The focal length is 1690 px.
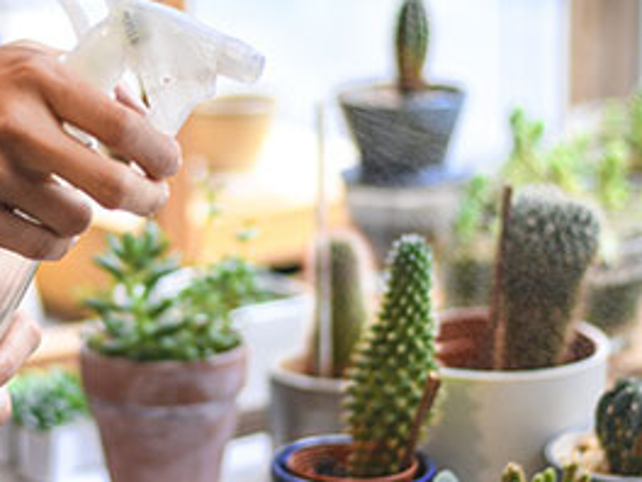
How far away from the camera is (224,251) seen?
1423 millimetres

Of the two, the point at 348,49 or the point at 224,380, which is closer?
the point at 224,380

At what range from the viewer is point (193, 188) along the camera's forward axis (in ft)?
5.35

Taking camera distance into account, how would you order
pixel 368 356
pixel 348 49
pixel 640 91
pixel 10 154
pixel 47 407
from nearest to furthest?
1. pixel 10 154
2. pixel 368 356
3. pixel 47 407
4. pixel 640 91
5. pixel 348 49

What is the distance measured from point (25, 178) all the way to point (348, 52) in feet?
7.89

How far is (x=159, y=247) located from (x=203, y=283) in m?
0.04

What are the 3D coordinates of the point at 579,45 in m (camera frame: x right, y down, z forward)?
(0.38, -0.29, 2.52)

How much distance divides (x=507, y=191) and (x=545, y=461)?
0.17m

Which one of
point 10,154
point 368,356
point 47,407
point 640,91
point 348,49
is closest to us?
point 10,154

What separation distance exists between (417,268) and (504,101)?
149 centimetres

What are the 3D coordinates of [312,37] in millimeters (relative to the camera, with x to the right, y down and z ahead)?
(-16, -366, 3052)

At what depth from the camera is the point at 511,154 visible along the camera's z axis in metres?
1.55

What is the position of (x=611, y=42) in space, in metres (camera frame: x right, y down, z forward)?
(0.43, -0.30, 2.57)

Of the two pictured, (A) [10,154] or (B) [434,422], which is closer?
(A) [10,154]

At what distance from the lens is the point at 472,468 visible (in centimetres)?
106

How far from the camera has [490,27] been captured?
249 cm

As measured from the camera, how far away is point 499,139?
2.49 m

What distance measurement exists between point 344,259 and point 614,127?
2.02 feet

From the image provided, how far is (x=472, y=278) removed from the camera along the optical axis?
1302mm

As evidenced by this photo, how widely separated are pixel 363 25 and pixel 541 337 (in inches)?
77.2

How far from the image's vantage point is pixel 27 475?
3.98 ft

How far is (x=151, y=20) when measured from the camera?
716 mm

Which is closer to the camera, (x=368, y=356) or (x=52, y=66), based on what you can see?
(x=52, y=66)
